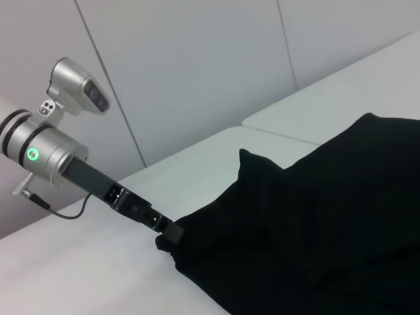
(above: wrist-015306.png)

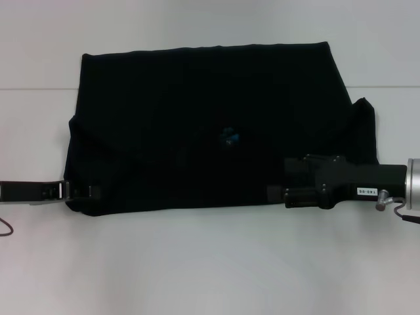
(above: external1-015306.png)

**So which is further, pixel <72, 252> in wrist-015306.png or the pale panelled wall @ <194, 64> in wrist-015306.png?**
The pale panelled wall @ <194, 64> in wrist-015306.png.

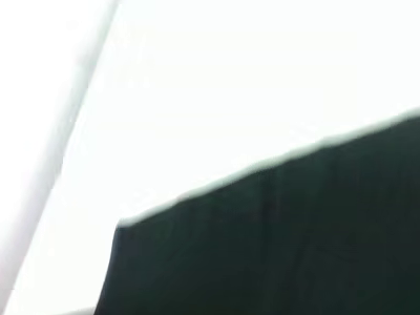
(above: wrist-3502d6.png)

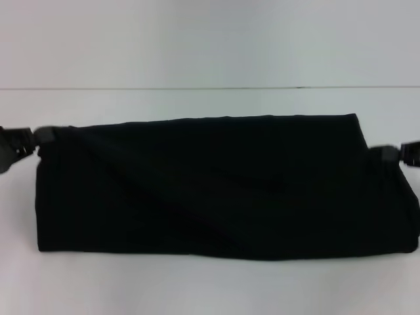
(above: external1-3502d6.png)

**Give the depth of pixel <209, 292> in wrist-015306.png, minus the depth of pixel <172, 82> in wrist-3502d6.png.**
-33.2 centimetres.

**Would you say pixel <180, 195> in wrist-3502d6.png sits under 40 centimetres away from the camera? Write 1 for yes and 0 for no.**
0

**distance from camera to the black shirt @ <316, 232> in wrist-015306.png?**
43.2 centimetres.

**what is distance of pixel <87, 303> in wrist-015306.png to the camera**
45.3 centimetres.

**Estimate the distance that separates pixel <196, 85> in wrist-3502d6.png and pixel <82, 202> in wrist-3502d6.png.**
23.2 centimetres.

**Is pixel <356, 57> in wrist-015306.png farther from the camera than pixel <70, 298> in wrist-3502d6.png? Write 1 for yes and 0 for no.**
1

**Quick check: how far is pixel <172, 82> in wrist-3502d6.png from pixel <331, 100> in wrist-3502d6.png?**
29.2 centimetres.

